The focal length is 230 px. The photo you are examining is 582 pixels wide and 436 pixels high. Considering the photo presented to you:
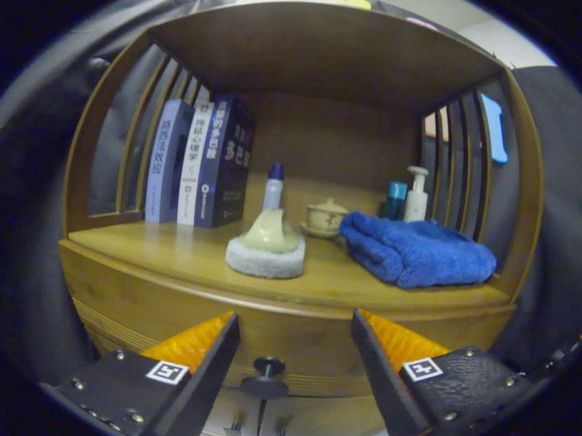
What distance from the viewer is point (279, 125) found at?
488mm

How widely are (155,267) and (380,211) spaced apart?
0.47 meters

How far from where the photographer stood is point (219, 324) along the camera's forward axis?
0.12 m

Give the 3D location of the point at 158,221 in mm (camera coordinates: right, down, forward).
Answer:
(-219, 3, 331)

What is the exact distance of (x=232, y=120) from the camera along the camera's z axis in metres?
0.35

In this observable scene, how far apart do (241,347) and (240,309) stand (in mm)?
44

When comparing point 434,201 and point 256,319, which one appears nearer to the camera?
point 256,319

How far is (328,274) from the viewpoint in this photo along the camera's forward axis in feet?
0.69

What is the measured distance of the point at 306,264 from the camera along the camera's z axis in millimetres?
234

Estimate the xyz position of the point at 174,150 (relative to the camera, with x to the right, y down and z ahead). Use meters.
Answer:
(-0.196, -0.132, 0.330)

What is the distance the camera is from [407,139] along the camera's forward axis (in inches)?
18.53

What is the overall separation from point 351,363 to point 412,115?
1.948ft

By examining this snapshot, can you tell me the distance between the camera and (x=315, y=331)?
0.14 meters

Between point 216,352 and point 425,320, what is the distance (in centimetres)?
15.6

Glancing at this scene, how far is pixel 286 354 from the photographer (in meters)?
0.14

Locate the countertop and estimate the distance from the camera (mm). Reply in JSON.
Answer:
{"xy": [182, 249], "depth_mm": 222}

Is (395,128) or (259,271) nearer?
(259,271)

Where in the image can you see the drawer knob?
(265, 377)

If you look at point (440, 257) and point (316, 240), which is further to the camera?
point (316, 240)
